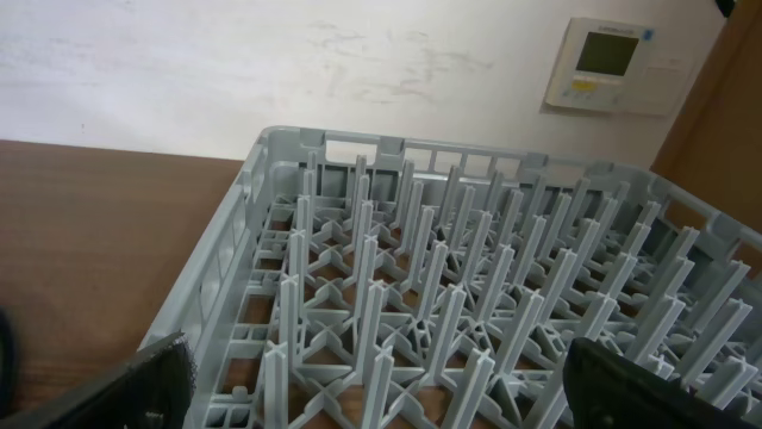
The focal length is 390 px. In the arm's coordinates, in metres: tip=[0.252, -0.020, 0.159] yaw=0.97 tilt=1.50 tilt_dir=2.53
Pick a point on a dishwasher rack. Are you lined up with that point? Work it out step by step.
Dishwasher rack: pixel (453, 298)
Going straight down, the gripper lands: below the picture
Gap right in the picture ≈ 0.062 m
Gap up in the picture ≈ 0.134 m
Picture right, in the arm's axes = (cos(yaw), sin(yaw)) = (cos(0.97), sin(0.97)) = (0.565, 0.825)
Picture up, in the arm's axes = (-sin(yaw), cos(yaw)) = (-0.825, 0.565)
Move = gap right × picture right + gap up × picture up = 0.062 × (0.565, 0.825) + 0.134 × (-0.825, 0.565) = (-0.076, 0.127) m
Goal = tip + move = (0.252, -0.020) + (-0.076, 0.127) = (0.176, 0.107) m
Distance to move = √((-0.076)² + 0.127²) = 0.148 m
Lined up (within 0.02 m)? 0.148 ≥ 0.02, so no
